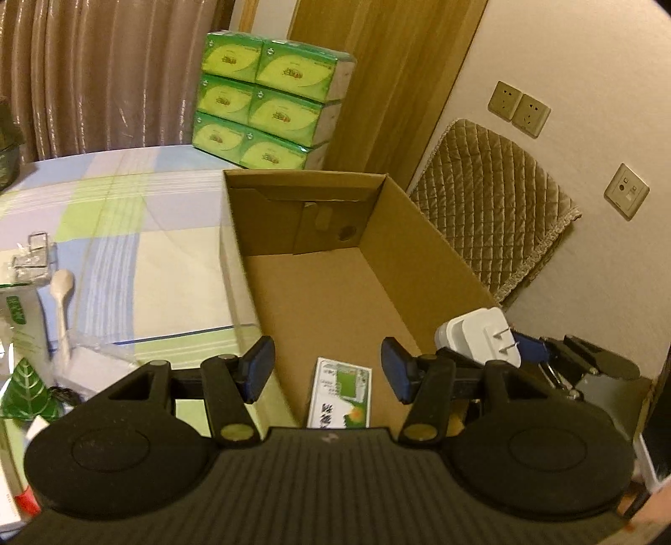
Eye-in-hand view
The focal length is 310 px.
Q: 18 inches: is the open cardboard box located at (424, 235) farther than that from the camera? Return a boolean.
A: false
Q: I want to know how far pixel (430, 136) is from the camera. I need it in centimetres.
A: approx. 86.2 centimetres
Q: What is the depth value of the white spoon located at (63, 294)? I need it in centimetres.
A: approx. 26.4 centimetres
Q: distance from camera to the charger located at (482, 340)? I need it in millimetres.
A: approx. 206 millimetres
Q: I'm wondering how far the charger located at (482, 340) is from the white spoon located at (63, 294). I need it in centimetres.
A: approx. 42.4 centimetres
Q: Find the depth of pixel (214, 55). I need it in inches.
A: approx. 17.3 inches
